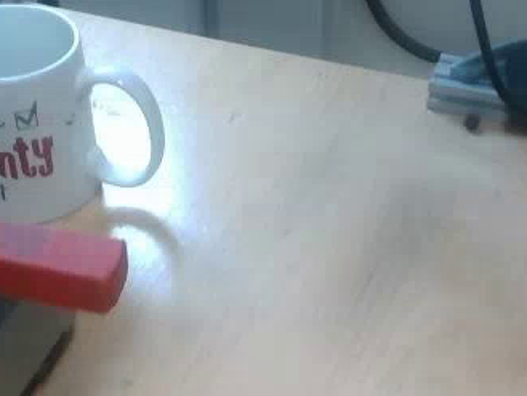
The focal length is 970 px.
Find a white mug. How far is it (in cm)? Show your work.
Pixel: (12, 82)
Edges: (18, 5), (76, 207)
Apparent size = √((76 − 18)² + (207 − 5)²) = 210 px
Real size ≈ 11.4 cm
Distance from the camera = focal length × real size ÷ apparent size = 970 × 11.4 ÷ 210 = 52.7 cm
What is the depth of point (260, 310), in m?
0.500
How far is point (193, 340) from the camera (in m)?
0.483
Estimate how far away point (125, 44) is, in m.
0.694
